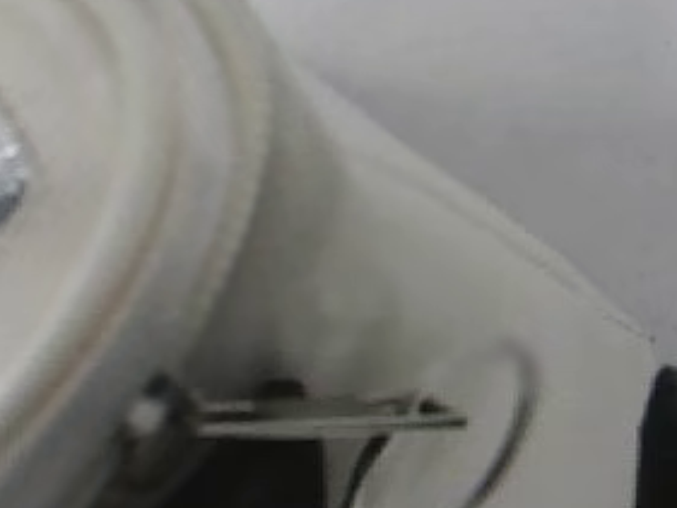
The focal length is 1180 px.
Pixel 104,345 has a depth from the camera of 3.7 in.
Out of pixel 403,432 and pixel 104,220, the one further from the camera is pixel 403,432.
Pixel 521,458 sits 6.2 in from the camera.
